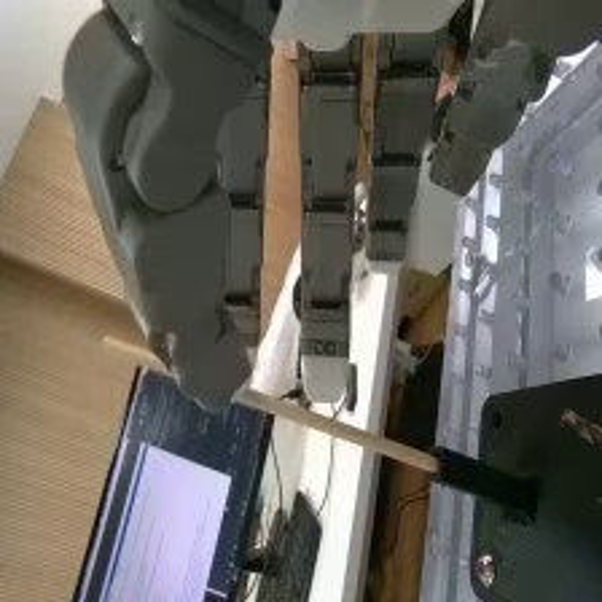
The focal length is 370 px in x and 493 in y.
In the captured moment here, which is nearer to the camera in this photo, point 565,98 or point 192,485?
point 565,98

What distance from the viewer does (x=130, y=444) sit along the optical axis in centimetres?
81.1

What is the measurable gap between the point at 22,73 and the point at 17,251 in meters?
0.860

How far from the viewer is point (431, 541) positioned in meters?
0.220

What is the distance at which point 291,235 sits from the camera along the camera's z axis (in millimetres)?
2683

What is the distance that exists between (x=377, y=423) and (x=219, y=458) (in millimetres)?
431

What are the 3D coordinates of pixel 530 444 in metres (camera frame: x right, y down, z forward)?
(0.098, 0.048, 0.159)

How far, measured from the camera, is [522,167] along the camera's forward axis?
24.1 cm

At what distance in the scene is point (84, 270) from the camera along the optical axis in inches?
91.62

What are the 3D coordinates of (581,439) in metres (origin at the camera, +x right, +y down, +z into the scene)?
(0.104, 0.040, 0.137)

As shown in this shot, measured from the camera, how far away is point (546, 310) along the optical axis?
19.7 cm

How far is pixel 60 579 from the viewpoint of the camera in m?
2.137

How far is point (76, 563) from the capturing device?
7.102 ft

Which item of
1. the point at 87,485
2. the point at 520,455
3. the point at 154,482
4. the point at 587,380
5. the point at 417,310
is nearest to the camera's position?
the point at 587,380

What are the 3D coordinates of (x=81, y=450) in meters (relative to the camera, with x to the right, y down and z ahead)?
(-1.391, 0.709, 2.280)

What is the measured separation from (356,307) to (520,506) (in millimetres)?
565

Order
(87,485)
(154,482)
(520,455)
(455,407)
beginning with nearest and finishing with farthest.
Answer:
(520,455) → (455,407) → (154,482) → (87,485)

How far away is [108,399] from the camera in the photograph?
236.7 centimetres

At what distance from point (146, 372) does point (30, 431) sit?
1994 millimetres

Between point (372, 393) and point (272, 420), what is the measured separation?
1.156 feet

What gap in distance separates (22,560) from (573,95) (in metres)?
2.895

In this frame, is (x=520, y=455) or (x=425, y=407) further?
(x=425, y=407)
